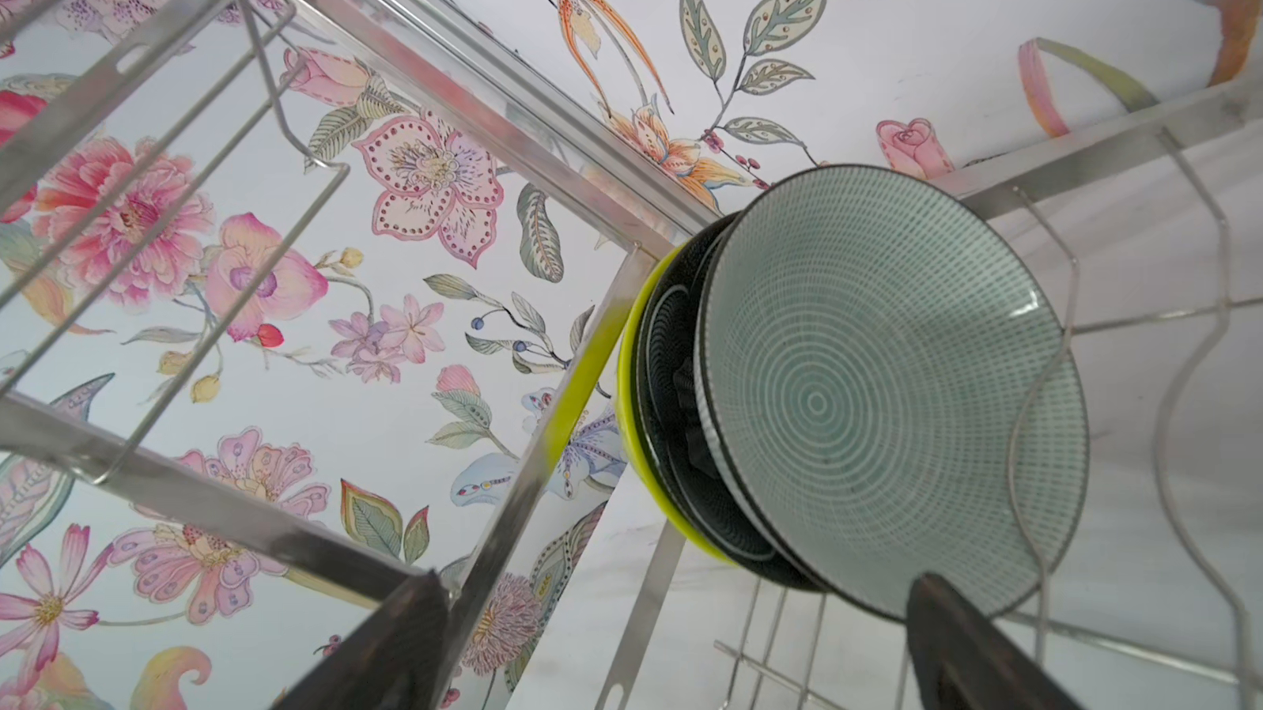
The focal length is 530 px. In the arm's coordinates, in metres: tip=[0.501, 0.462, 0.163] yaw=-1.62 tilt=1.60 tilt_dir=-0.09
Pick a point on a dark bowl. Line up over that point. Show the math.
Dark bowl: pixel (669, 386)
Where the gripper would land: below the picture
Error right in the picture ≈ 0.002 m
Error up in the picture ≈ 0.066 m
Picture right, in the arm's axes = (cos(yaw), sin(yaw)) = (cos(-1.62), sin(-1.62)) = (-0.049, -0.999)
Picture up, in the arm's axes = (-sin(yaw), cos(yaw)) = (0.999, -0.049)
Move = error right * picture right + error up * picture up = 0.002 * (-0.049, -0.999) + 0.066 * (0.999, -0.049) = (0.066, -0.005) m
New position = tip + move = (0.501, 0.462) + (0.066, -0.005) = (0.567, 0.457) m
Length of the move = sqrt(0.066^2 + (-0.005)^2) = 0.066 m
Already lined up (within 0.02 m)? 0.066 >= 0.02, so no
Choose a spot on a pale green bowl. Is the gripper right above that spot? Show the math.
Pale green bowl: pixel (890, 394)
Where the gripper would land: below the picture
Error right in the picture ≈ 0.037 m
Error up in the picture ≈ 0.077 m
Picture right, in the arm's axes = (cos(yaw), sin(yaw)) = (cos(-1.62), sin(-1.62)) = (-0.049, -0.999)
Picture up, in the arm's axes = (-sin(yaw), cos(yaw)) = (0.999, -0.049)
Move = error right * picture right + error up * picture up = 0.037 * (-0.049, -0.999) + 0.077 * (0.999, -0.049) = (0.075, -0.041) m
New position = tip + move = (0.501, 0.462) + (0.075, -0.041) = (0.576, 0.421) m
Length of the move = sqrt(0.075^2 + (-0.041)^2) = 0.085 m
Lined up (within 0.02 m)? 0.085 >= 0.02, so no
